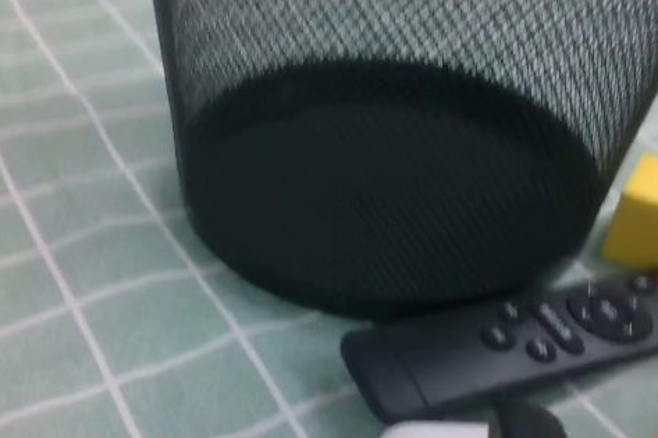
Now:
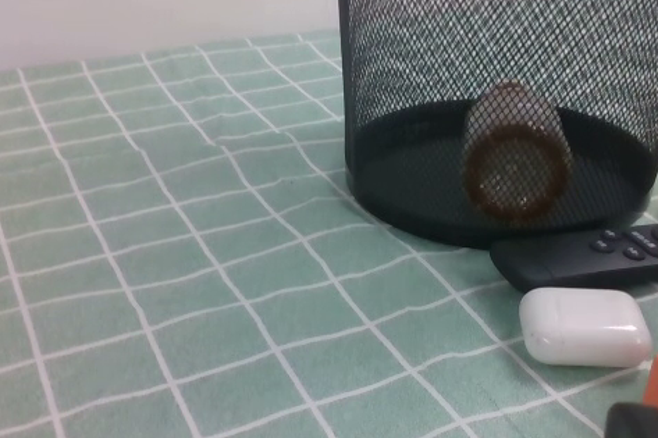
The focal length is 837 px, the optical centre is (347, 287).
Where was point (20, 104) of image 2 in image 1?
out of view
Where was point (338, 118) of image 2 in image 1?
[162, 70]
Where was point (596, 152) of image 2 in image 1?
[494, 207]
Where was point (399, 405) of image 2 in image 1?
out of view
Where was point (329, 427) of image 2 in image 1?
out of view
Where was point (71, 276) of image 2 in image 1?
out of view
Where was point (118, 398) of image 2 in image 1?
out of view
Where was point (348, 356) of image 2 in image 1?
out of view
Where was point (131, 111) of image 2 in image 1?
out of view
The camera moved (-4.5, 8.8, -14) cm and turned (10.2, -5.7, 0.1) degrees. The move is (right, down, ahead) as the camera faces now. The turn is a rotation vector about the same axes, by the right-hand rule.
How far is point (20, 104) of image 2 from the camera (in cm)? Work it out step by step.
In image 1: out of view, so can't triangulate
Depth ~ 62.8 cm
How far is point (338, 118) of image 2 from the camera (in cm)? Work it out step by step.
In image 1: (162, 70)
Lens distortion: small
With the camera's turn undone = (162, 70) rotated by (-10.2, 5.7, -0.1) degrees = (252, 226)
Parallax in y = 226 - 118 = 108 px
Pixels from centre = 226 - 287 = -61 px
Depth = (focal length * move down - pixels from centre * move ahead) / parallax = (837 * 8.8 - (-61) * (-14)) / 108 = (7365.6 - 854) / 108 = 6511.6 / 108 = 60.3 cm
